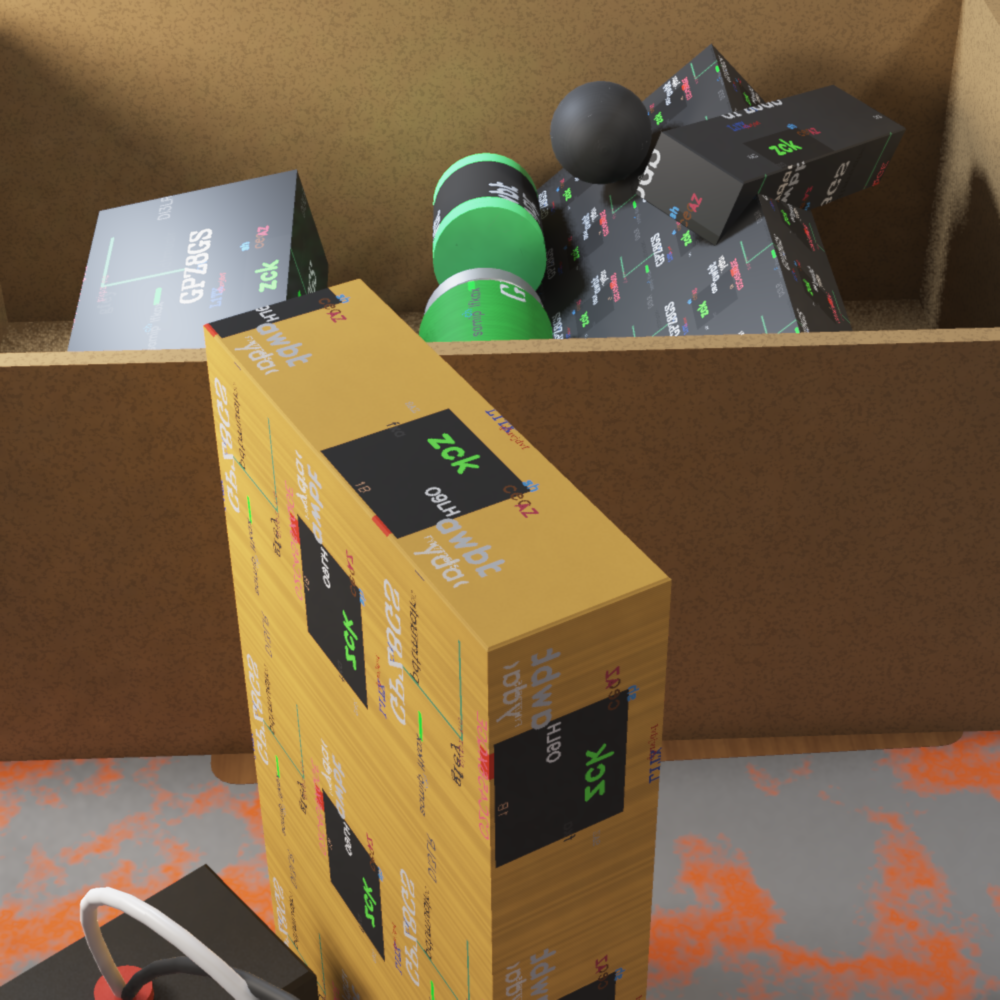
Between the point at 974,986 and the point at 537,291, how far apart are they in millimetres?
445

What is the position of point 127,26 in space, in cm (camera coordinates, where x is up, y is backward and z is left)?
(27.1, -108.2, 21.3)

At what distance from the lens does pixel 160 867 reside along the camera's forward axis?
0.836m

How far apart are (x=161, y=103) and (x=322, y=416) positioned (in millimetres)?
603

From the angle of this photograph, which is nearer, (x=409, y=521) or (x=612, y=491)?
(x=409, y=521)

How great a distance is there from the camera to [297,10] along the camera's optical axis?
42.52 inches

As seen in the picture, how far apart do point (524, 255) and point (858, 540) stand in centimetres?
27.2

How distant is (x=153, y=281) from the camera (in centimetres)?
88.8

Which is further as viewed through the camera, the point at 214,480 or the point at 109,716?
the point at 109,716

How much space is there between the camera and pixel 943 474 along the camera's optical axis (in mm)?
807

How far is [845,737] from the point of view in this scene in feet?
2.945

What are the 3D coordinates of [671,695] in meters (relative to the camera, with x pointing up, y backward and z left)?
(-0.091, -0.879, -0.080)

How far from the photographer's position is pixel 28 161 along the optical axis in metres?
1.131

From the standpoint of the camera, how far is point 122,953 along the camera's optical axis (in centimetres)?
67.7

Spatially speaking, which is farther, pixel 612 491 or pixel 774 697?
pixel 774 697

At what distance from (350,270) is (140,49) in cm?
18.7

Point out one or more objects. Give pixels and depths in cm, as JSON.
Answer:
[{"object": "bottle", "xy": [488, 220], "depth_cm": 99.5}]

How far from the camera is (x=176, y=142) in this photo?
1127mm
